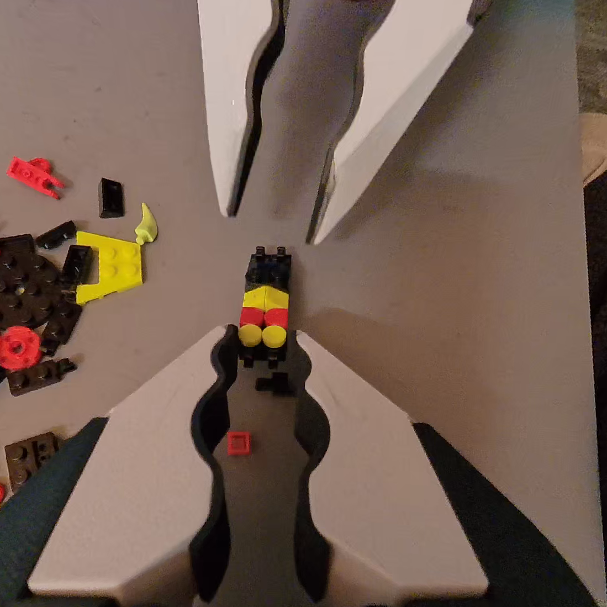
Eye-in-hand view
camera distance: the point at (215,479) less than the small lego assembly seen at (265,309)? Yes
Give the depth of the point at (392,349) relative to the camera. 17.7 cm
Would you say the point at (28,267) sits under 9 cm away from the camera? No
For this image, is the point at (454,566) less than 4 cm away from the camera? No
How far does the small lego assembly seen at (265,309) sit from the point at (28,267)? 9.4 cm
how far is it the point at (260,240) to the point at (276,25) 7.8 cm
So which is further, the point at (260,240) or the point at (314,369)? The point at (260,240)
Find the depth of the point at (276,25). 12.8 cm
